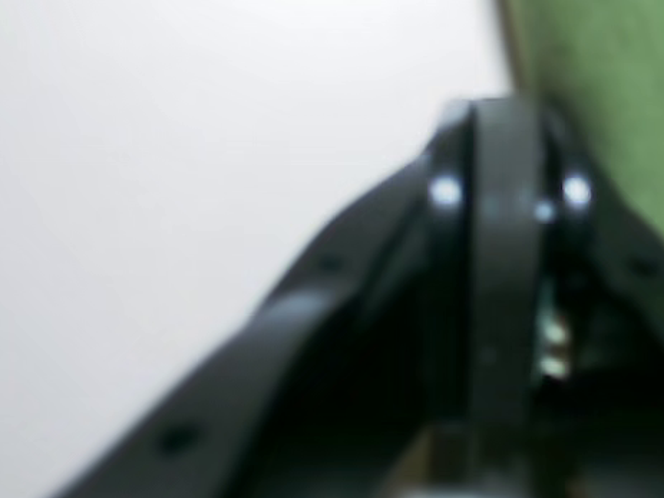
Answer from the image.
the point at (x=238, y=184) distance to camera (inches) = 4
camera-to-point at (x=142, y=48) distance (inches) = 4
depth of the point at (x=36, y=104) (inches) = 4
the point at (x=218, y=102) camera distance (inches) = 4
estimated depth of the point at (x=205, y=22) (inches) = 4
